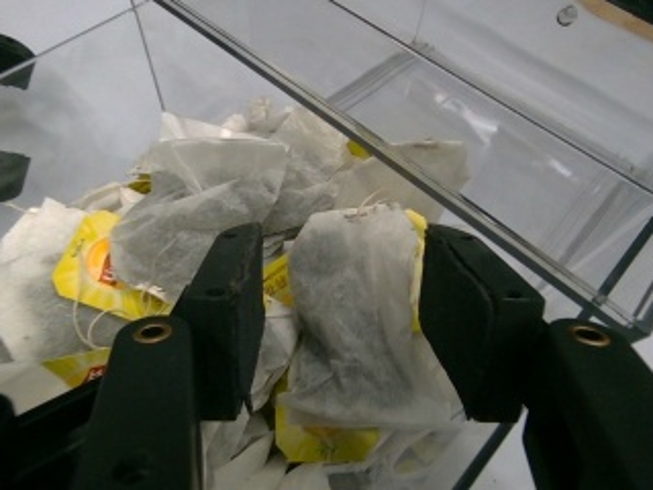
* **pixel (39, 70)/pixel (631, 199) farther from lens:** Pixel (631, 199)
* **the box @ (507, 205)/pixel (303, 356) farther from lens:** The box @ (507, 205)
* **pixel (568, 21)/pixel (403, 319) farther from lens:** Pixel (568, 21)
